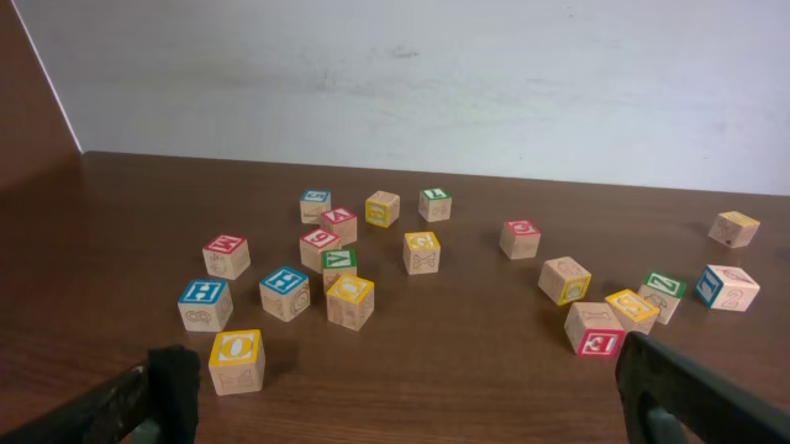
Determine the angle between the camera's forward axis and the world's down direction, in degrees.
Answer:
60
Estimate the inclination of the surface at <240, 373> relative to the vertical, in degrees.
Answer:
1
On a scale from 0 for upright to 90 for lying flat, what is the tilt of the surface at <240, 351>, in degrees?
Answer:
89
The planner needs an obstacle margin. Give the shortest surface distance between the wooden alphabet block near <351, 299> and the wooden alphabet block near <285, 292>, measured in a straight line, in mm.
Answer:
23
